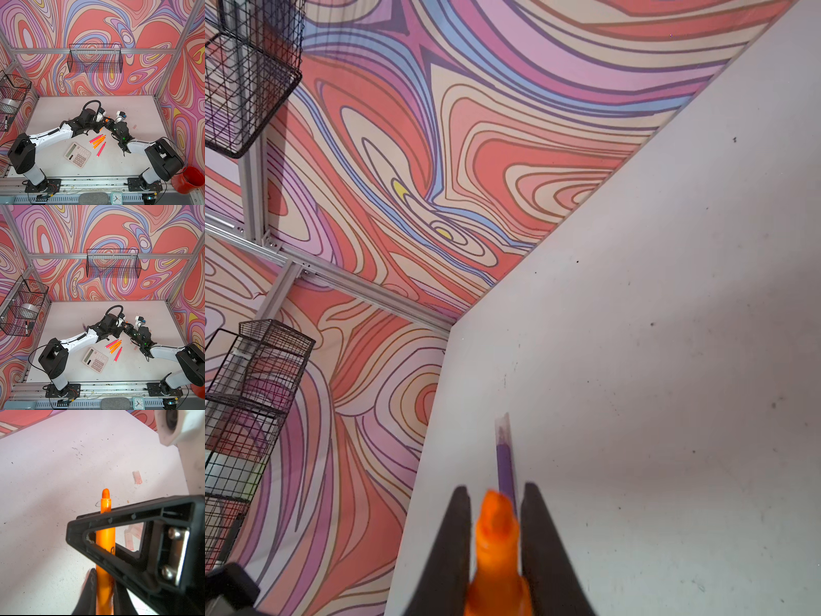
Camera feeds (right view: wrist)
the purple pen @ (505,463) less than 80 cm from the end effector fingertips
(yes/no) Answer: yes
